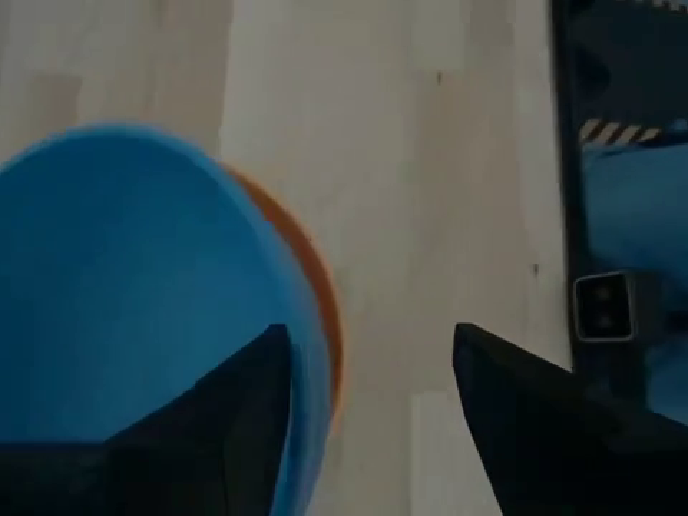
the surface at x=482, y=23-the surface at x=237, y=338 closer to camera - The surface at x=237, y=338
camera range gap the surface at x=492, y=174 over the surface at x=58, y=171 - 17.8 centimetres
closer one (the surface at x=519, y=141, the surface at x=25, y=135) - The surface at x=25, y=135
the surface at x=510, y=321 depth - 31.4 centimetres
